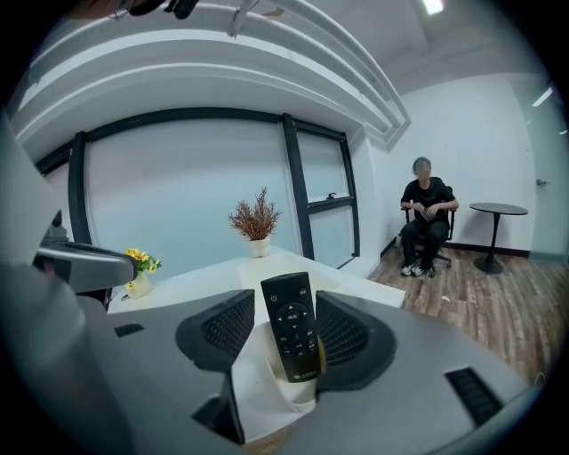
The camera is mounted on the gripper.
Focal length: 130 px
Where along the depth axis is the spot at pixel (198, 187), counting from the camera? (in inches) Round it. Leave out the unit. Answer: 32
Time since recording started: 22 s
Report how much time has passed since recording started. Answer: 22 s
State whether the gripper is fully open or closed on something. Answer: Closed on something
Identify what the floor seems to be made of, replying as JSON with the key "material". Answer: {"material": "wood or wood-look planks"}
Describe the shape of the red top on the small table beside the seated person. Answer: The tabletop is dark, not red; it looks round.
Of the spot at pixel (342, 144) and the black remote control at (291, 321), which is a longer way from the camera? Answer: spot at pixel (342, 144)
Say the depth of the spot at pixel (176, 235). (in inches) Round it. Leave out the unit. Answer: 30
